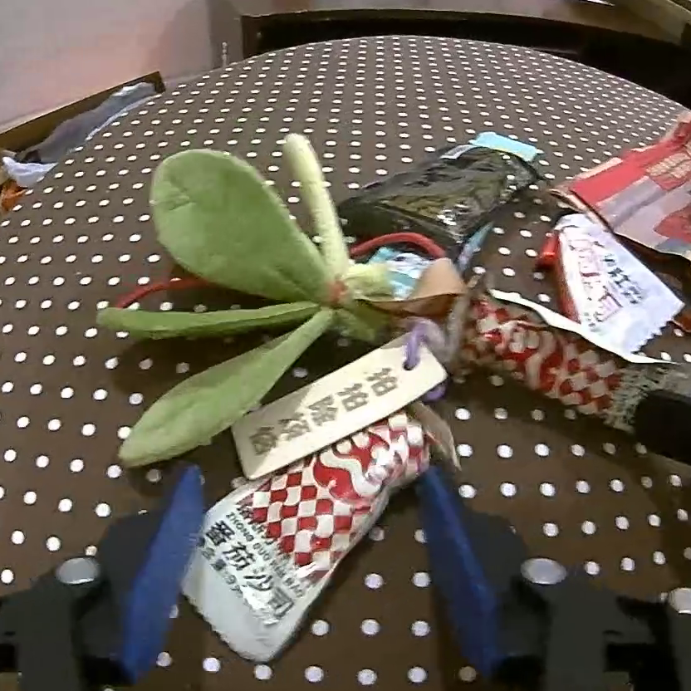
Cropping in from just one edge, from which edge, bottom or top, would the red-and-white checked ketchup sachet at pixel 301,524 survive longer than the green plush leaf toy at pixel 227,267?
Answer:
top
After applying np.flipud to the image, which would appear higher, the green plush leaf toy at pixel 227,267 or the red-and-white checked ketchup sachet at pixel 301,524?
Answer:
the red-and-white checked ketchup sachet
Using column numbers that increase to the right, is the column of the green plush leaf toy at pixel 227,267 the smaller number compared with the wooden tag at pixel 339,412?
Answer:
yes
